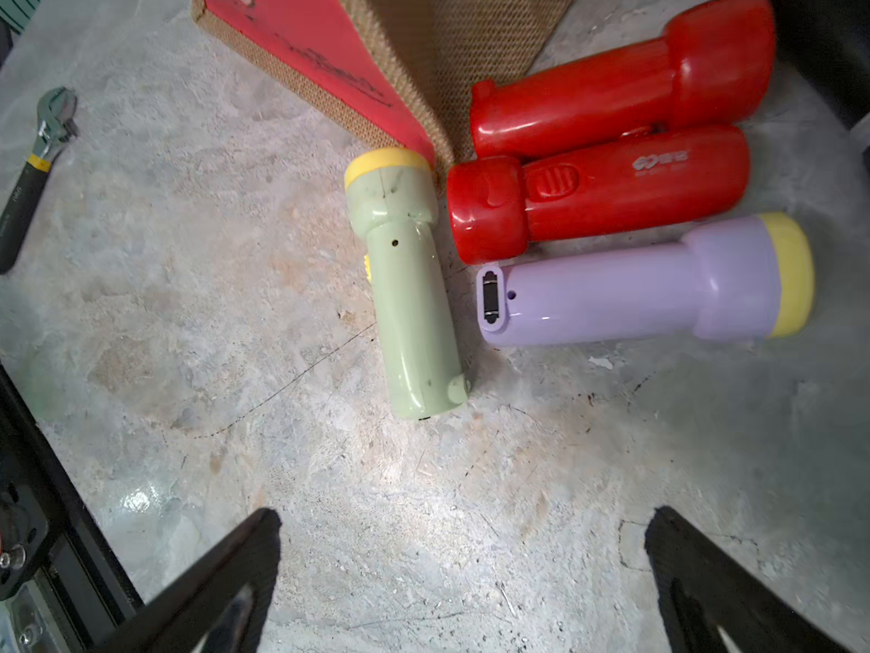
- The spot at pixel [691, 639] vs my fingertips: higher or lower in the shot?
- In the shot, the spot at pixel [691, 639] appears lower than the fingertips.
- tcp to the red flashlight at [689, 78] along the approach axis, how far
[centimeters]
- Still 11.7 cm.
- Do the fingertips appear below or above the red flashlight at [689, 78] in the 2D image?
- In the 2D image, the fingertips are below the red flashlight at [689, 78].
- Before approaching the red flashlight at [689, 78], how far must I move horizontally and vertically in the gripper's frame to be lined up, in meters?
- Move 0.096 m to the right and 0.102 m up.
